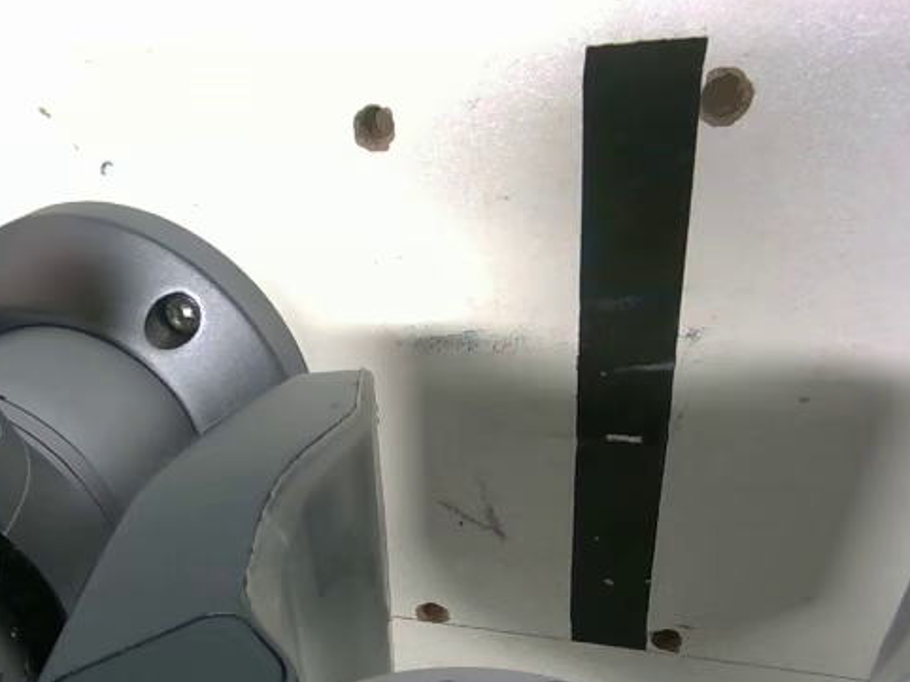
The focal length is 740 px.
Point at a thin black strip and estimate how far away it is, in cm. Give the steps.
Position in the image: (635, 352)
Edges: (578, 334), (676, 344)
Size in pixels = √((676 − 578)² + (344 − 334)²) = 99 px
Actual size ≈ 2.0 cm
Distance = focal length × actual size ÷ size in pixels = 740 × 2.0 ÷ 99 = 14.9 cm
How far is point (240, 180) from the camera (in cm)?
16.1
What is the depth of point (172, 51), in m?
0.150
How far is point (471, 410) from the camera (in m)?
0.177
